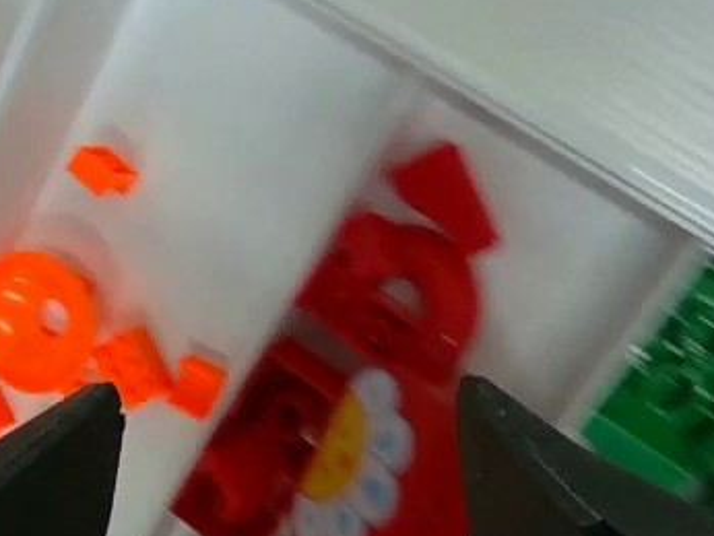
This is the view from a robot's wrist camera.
**I'd like the distance from the camera to pixel (291, 433).
A) 13.0 cm
B) 42.3 cm
C) 76.3 cm
D) 23.5 cm**
D

**I'd like the distance from the camera to pixel (3, 71).
A) 6.8 cm
B) 22.9 cm
C) 3.7 cm
D) 12.5 cm**
B

**I'd like the distance from the camera to pixel (609, 466).
A) 9.9 cm
B) 5.3 cm**
A

